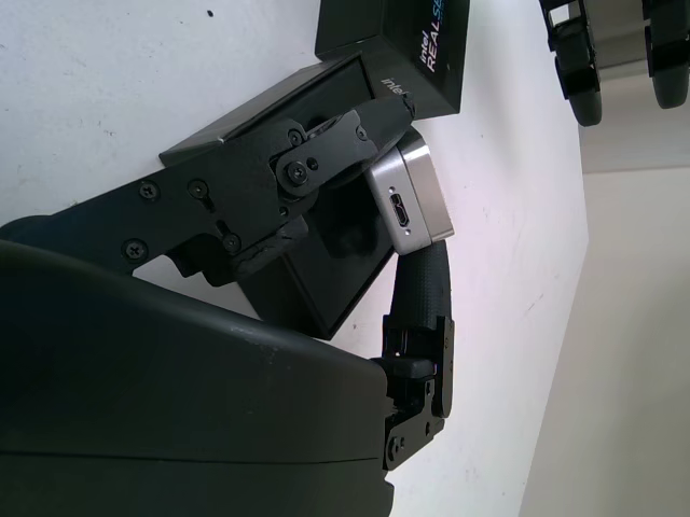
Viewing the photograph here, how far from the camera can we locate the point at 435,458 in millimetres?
347

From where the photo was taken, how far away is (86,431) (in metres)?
0.050

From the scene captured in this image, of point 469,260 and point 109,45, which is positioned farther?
point 469,260

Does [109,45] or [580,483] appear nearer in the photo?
[109,45]

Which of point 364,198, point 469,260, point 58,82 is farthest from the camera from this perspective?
point 469,260

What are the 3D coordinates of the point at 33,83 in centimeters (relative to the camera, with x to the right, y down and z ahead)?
(-9.3, -5.1, 12.2)

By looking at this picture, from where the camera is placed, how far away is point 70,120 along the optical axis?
130mm

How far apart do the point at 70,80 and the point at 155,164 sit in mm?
34

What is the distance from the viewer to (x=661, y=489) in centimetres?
63.0

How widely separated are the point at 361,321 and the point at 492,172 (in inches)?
9.60

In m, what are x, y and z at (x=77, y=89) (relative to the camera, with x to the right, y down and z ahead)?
(-0.086, -0.053, 0.130)

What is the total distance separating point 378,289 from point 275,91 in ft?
0.475

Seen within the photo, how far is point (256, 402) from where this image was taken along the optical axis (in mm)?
69

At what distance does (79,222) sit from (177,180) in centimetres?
1.7

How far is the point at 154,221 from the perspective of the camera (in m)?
0.072

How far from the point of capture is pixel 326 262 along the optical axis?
170 millimetres

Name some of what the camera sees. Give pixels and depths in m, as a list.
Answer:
- box (325,274): 0.170 m

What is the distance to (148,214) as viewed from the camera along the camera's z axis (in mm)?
71
